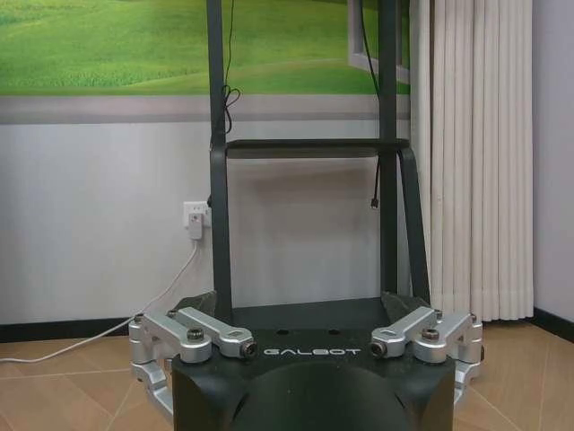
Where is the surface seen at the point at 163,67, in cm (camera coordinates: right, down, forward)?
(-37.3, -47.1, 109.9)

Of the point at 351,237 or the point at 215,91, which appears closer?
the point at 215,91

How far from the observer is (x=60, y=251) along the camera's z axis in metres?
1.114

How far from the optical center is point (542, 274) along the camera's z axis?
1.113 meters

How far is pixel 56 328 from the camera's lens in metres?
1.124

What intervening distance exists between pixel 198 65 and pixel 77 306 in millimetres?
869

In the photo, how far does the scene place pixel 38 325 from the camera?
1120 mm

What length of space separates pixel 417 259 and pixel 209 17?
0.873 m

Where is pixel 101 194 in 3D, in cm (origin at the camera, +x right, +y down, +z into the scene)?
(-57.3, -7.4, 111.2)

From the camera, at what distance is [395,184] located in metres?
1.081

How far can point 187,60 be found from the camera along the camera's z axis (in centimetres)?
110.5

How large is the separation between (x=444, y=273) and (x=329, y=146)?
0.557 m

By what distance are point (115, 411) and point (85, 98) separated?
89.0 centimetres

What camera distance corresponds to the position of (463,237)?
108.8cm

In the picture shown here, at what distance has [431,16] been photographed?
105.2 centimetres

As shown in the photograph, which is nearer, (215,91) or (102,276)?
(215,91)

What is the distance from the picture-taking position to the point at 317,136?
1168 millimetres

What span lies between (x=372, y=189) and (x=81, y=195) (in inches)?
37.39

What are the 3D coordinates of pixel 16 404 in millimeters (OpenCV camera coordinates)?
(-601, 422, 791)

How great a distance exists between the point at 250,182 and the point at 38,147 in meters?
0.664
